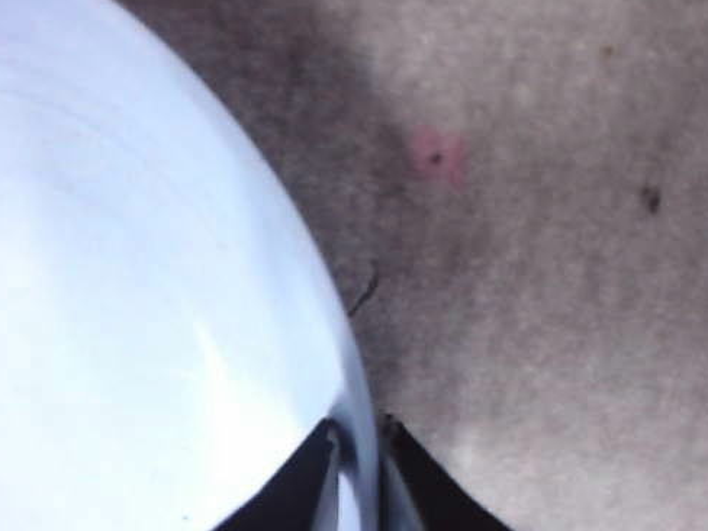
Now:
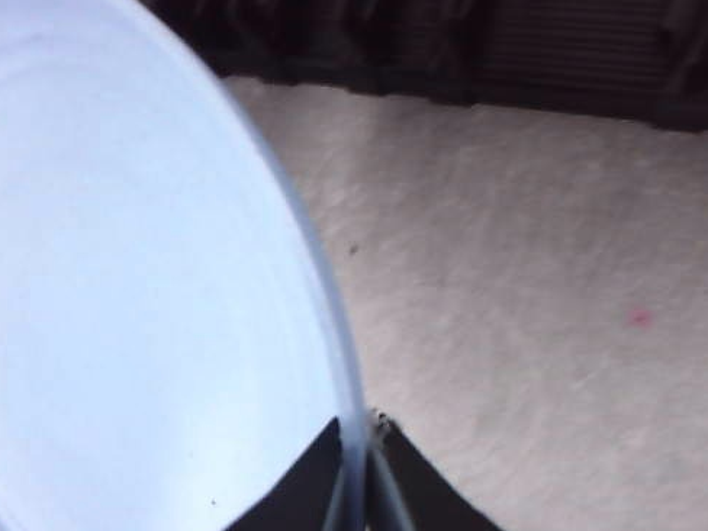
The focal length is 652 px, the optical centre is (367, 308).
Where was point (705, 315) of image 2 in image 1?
[598, 148]
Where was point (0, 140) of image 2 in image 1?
out of view
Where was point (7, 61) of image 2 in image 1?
out of view
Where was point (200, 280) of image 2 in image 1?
out of view
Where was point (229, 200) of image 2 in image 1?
out of view
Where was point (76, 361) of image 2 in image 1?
out of view
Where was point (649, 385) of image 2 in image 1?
[479, 342]
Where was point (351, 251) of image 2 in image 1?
out of view
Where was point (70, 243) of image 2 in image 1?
out of view
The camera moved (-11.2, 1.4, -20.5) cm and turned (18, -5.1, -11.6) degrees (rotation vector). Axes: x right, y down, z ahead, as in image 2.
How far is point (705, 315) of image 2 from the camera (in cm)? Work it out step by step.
In image 1: (598, 148)
Lens distortion: small
Without the rotation = (598, 148) rotated by (-18, 5.1, 11.6) degrees = (669, 409)
Parallax in y = 409 - 315 = 94 px
Pixels from centre = 409 - 308 = 101 px
Depth = (focal length * move down - pixels from centre * move ahead) / parallax = (652 * 1.4 - 101 * (-20.5)) / 94 = (912.8 - (-2070.5)) / 94 = 2983.3 / 94 = 31.7 cm
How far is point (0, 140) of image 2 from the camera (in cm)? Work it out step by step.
In image 1: out of view, so can't triangulate
Estimated depth: about 15.9 cm
